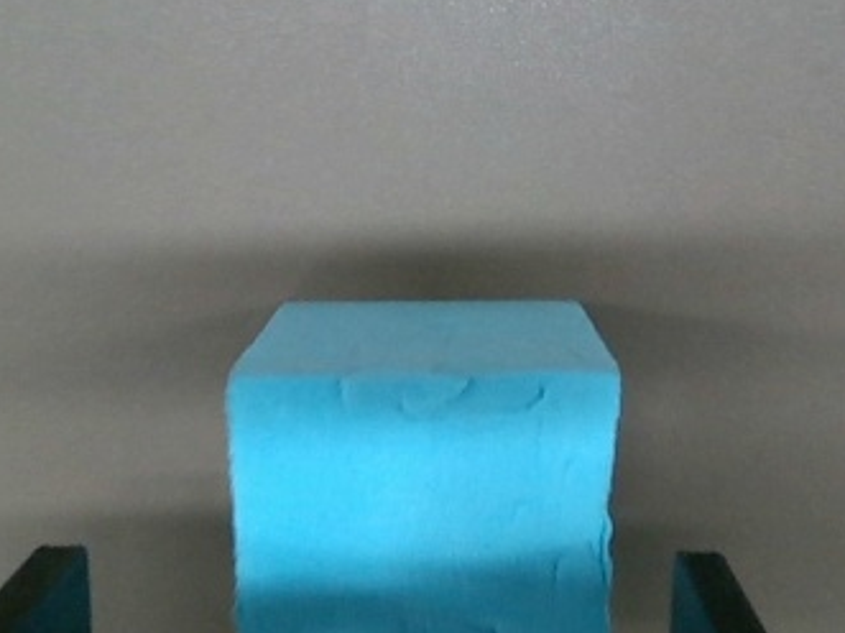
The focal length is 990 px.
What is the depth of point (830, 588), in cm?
21.1
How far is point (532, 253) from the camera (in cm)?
20.4
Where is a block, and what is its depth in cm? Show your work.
Pixel: (419, 445)
Endpoints: (236, 523), (608, 523)
Size in pixels = 608 - 236 = 372 px
Physical size ≈ 5.5 cm
Distance = focal length × physical size / size in pixels = 990 × 5.5 / 372 = 14.6 cm
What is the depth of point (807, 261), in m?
0.20
